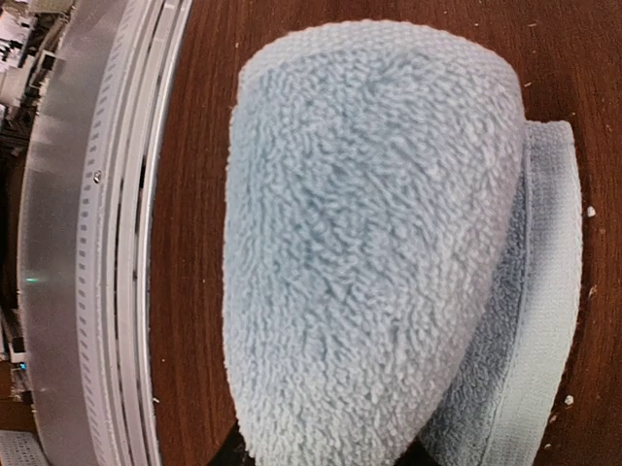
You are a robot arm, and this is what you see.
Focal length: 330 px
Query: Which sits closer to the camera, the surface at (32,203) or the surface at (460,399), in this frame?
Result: the surface at (460,399)
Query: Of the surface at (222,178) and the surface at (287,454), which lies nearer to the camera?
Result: the surface at (287,454)
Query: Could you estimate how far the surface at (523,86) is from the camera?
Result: approximately 81 mm
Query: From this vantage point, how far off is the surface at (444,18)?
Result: approximately 94 mm
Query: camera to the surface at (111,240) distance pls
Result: approximately 198 mm
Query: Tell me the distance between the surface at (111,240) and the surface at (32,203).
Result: approximately 357 mm
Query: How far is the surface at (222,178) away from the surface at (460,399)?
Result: approximately 126 mm
